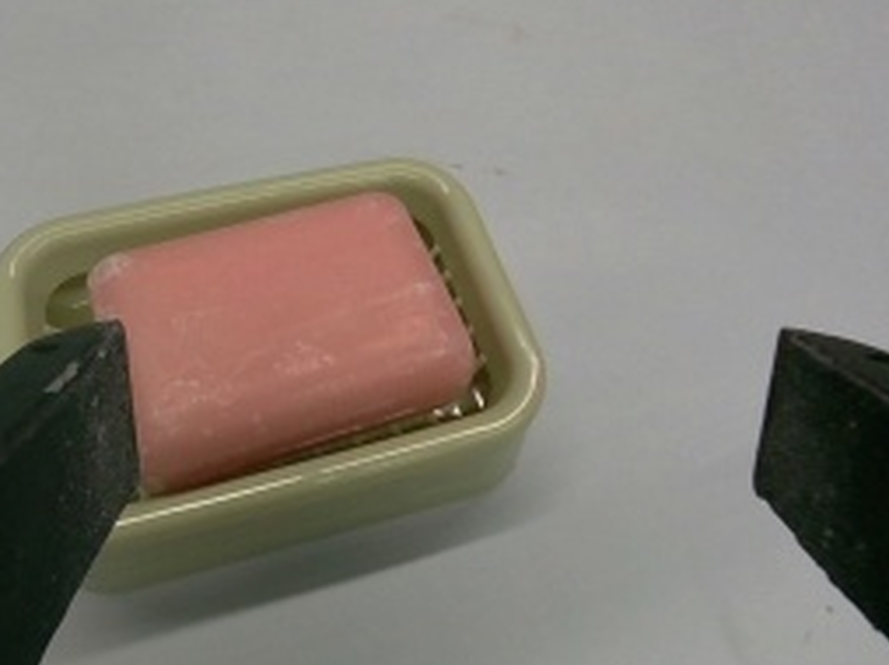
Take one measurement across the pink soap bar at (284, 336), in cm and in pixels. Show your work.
Physical size ≈ 5.2 cm
Edges: (252, 222), (316, 444)
Apparent size = √((316 - 252)² + (444 - 222)²) = 231 px
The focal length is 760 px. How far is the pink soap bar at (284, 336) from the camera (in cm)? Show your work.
Depth = focal length × physical size / apparent size = 760 × 5.2 / 231 = 17.1 cm
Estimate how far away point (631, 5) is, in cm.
30.1
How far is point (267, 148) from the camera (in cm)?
24.8
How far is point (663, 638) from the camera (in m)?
0.18
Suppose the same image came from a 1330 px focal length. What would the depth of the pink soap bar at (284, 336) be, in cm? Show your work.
Depth = focal length × physical size / apparent size = 1330 × 5.2 / 231 = 29.9 cm
